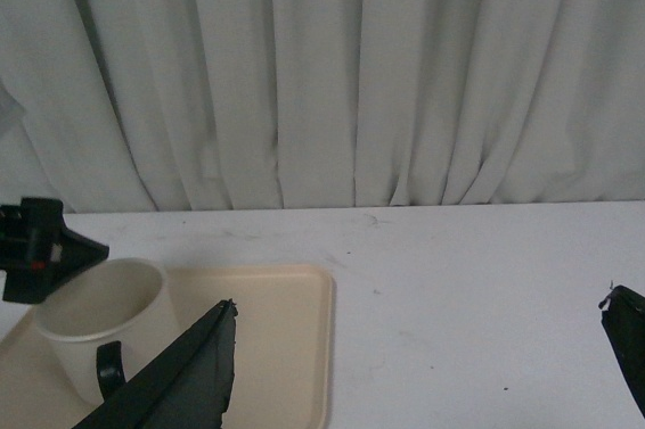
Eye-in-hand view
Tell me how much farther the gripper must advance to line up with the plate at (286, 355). approximately 210 mm
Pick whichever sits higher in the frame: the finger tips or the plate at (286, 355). the finger tips
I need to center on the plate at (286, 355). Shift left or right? left
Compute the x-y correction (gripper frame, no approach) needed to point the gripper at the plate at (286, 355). left: 81 mm and down: 258 mm
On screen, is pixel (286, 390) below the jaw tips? yes
